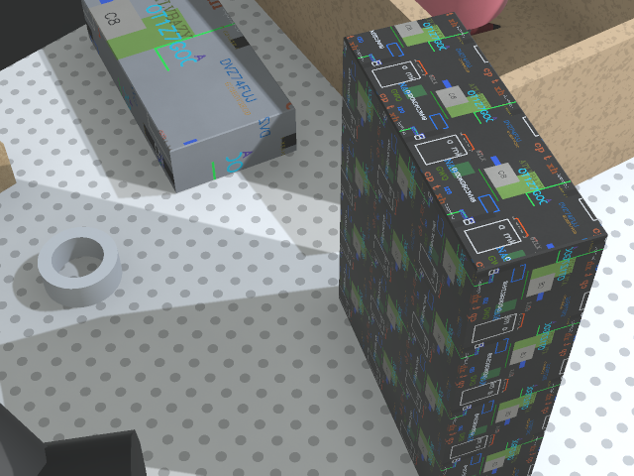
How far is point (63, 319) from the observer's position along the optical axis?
639mm

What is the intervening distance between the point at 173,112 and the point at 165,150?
0.029 m

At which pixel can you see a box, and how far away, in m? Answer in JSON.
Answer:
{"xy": [457, 249], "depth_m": 0.416}

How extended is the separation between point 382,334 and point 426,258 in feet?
0.385

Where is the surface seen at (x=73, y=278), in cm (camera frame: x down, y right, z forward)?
(2.4, -14.7, 63.5)

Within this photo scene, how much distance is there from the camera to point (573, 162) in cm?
68.4

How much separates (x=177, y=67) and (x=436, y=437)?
33.7 cm

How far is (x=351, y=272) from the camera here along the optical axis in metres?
0.598

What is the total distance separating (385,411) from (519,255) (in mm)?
215

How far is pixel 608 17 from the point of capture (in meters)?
0.762

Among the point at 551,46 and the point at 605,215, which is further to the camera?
the point at 551,46

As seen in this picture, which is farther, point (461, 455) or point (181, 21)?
point (181, 21)

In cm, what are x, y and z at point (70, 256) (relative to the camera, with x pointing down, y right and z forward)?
(1.2, -15.6, 66.6)

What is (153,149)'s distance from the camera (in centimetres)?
72.6

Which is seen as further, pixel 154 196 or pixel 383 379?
pixel 154 196

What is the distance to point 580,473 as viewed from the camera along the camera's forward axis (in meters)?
0.571

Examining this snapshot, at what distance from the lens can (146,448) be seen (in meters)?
0.583

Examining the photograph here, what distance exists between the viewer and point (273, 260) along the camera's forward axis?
66.8 cm
